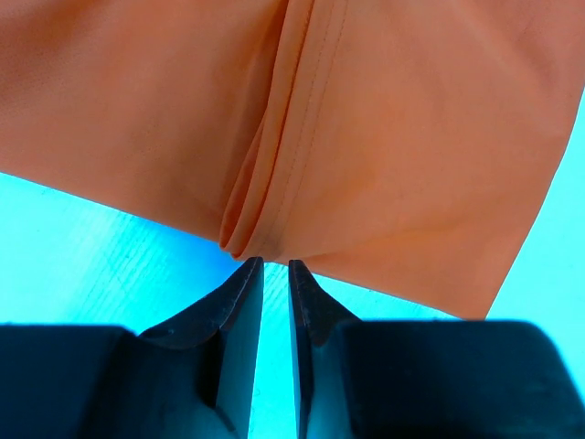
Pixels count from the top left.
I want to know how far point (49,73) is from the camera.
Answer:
0.145 m
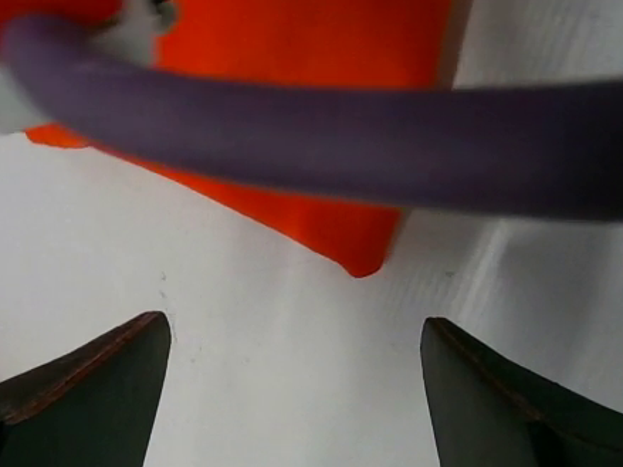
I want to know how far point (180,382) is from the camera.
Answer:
0.268 m
